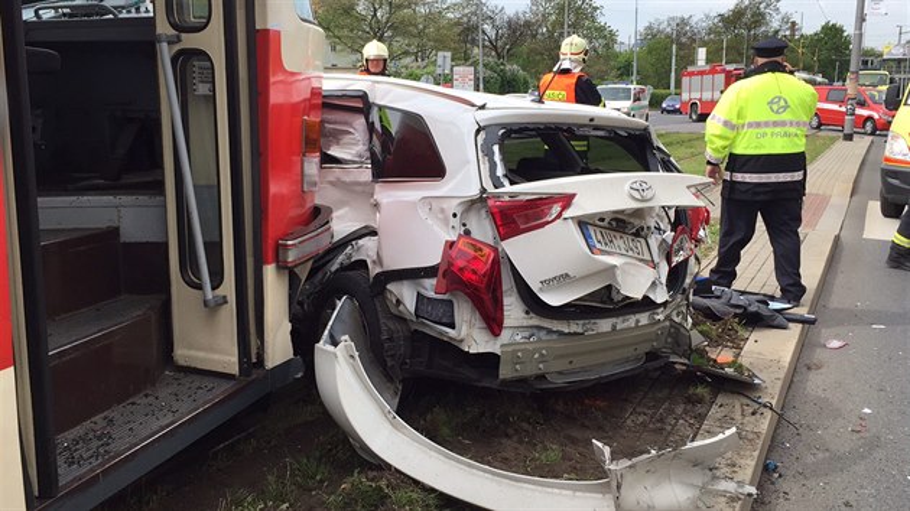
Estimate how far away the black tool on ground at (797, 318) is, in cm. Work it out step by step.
Edges: (777, 312), (817, 318)
Actual size ~ 29.8 cm
Apparent size = sqrt((817 - 777)**2 + (318 - 312)**2) = 40 px
Focal length ~ 800 px
Depth = focal length * actual size / apparent size = 800 * 29.8 / 40 = 596.0 cm
